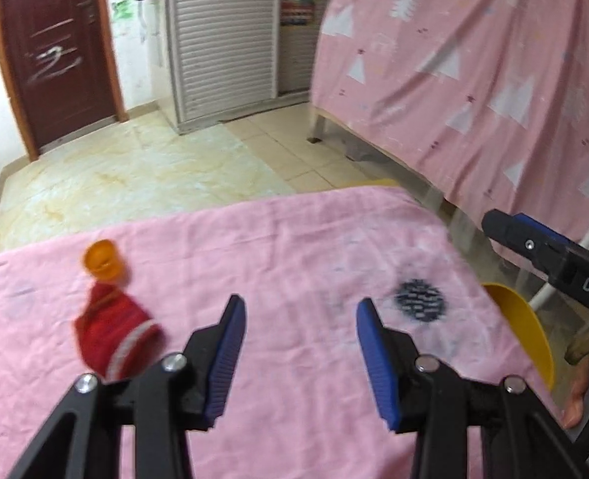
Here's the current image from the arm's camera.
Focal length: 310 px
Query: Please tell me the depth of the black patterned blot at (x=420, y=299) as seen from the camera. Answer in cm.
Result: 26.6 centimetres
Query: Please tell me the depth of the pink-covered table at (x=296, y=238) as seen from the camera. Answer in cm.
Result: 30.4 centimetres
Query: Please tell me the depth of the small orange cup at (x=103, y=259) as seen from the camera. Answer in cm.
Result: 25.6 centimetres
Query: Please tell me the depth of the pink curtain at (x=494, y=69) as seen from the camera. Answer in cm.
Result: 87.8 centimetres
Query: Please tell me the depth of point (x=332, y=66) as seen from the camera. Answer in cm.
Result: 144.6 centimetres
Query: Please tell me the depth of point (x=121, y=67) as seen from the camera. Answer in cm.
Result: 176.9 centimetres
